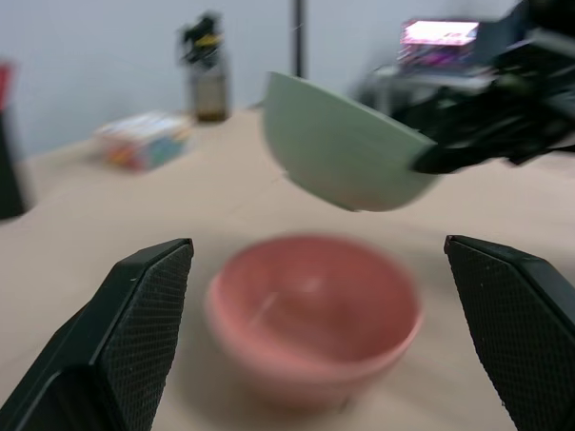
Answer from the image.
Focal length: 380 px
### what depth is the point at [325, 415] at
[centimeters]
22.8 centimetres

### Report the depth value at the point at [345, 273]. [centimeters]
29.9 centimetres

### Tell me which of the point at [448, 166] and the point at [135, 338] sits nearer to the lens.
the point at [135, 338]

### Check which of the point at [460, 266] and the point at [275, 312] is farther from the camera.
the point at [275, 312]

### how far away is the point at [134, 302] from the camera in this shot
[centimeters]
6.7 centimetres

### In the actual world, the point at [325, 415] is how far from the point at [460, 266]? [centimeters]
17.4 centimetres

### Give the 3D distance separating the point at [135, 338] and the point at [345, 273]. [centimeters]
24.5 centimetres

